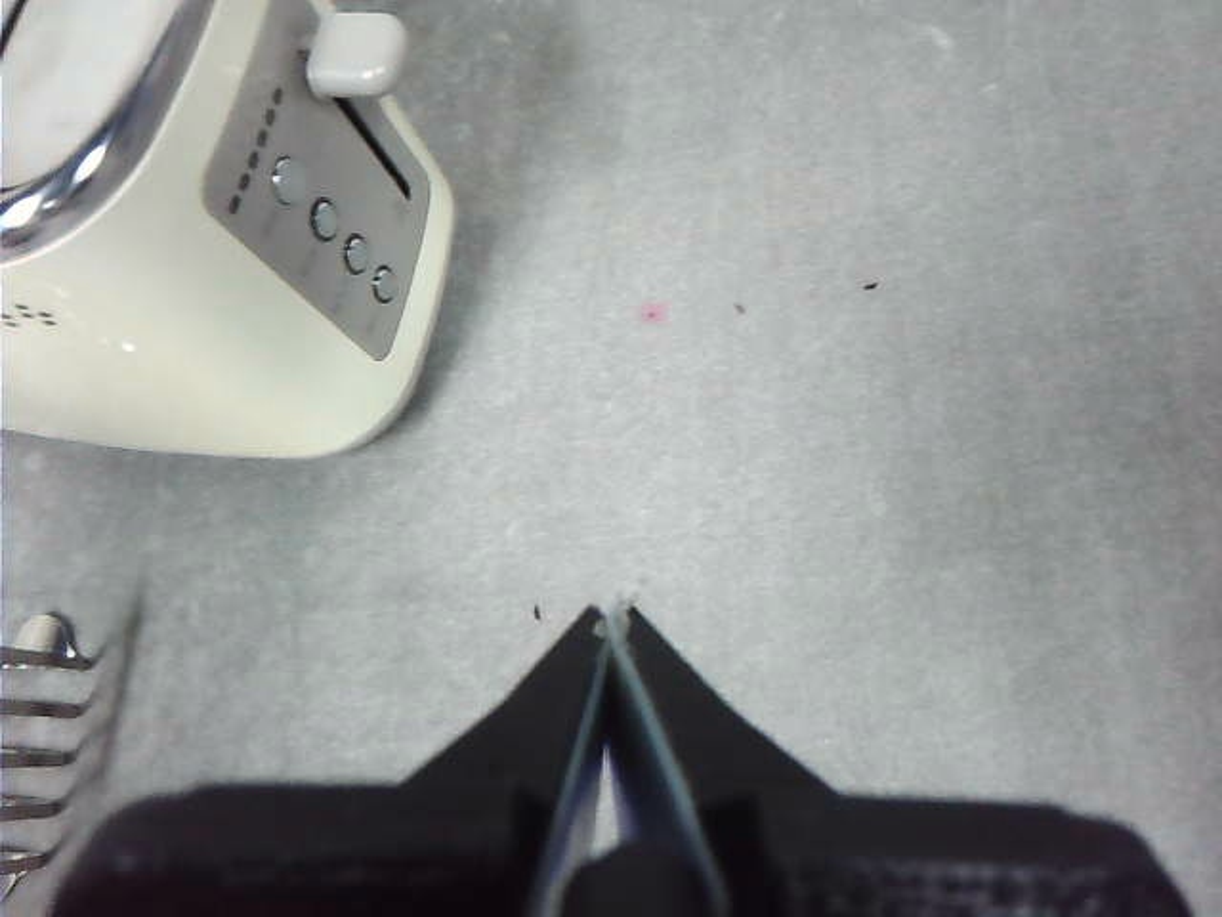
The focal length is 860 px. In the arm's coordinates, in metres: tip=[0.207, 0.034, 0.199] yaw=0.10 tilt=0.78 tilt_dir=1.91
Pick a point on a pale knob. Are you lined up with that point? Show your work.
Pale knob: pixel (356, 52)
Going straight down, the gripper lands at: (741, 723)
Error right in the image ≈ -0.091 m
Error up in the image ≈ 0.180 m
Image right, in the arm's axes = (cos(yaw), sin(yaw)) = (cos(0.10), sin(0.10)) = (0.995, 0.100)
Image up, in the arm's axes = (-sin(yaw), cos(yaw)) = (-0.100, 0.995)
Move = error right · image right + error up · image up = -0.091 · (0.995, 0.100) + 0.180 · (-0.100, 0.995) = (-0.109, 0.170) m
Target = tip + move = (0.207, 0.034) + (-0.109, 0.170) = (0.098, 0.204) m
Distance to move = √((-0.109)² + 0.170²) = 0.202 m
Lined up (within 0.02 m)? 0.202 ≥ 0.02, so no
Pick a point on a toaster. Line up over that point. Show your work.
Toaster: pixel (210, 287)
Going straight down, the gripper lands at: (741, 723)
Error right in the image ≈ -0.134 m
Error up in the image ≈ 0.110 m
Image right, in the arm's axes = (cos(yaw), sin(yaw)) = (cos(0.10), sin(0.10)) = (0.995, 0.100)
Image up, in the arm's axes = (-sin(yaw), cos(yaw)) = (-0.100, 0.995)
Move = error right · image right + error up · image up = -0.134 · (0.995, 0.100) + 0.110 · (-0.100, 0.995) = (-0.144, 0.096) m
Target = tip + move = (0.207, 0.034) + (-0.144, 0.096) = (0.063, 0.130) m
Distance to move = √((-0.144)² + 0.096²) = 0.173 m
Lined up already (within 0.02 m)? 0.173 ≥ 0.02, so no
